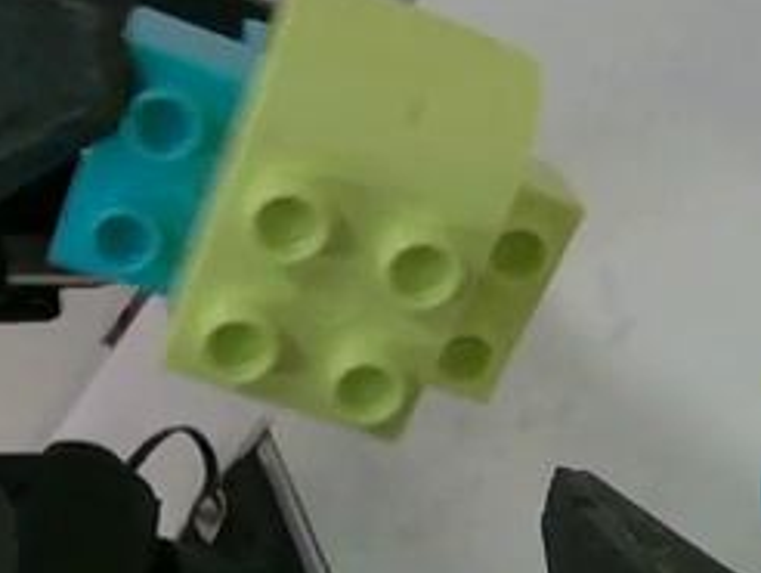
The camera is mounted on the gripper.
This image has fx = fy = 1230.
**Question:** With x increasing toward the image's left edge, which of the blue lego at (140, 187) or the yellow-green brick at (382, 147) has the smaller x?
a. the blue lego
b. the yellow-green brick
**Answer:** b

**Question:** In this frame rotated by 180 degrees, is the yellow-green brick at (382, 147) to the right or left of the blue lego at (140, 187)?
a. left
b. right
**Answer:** a

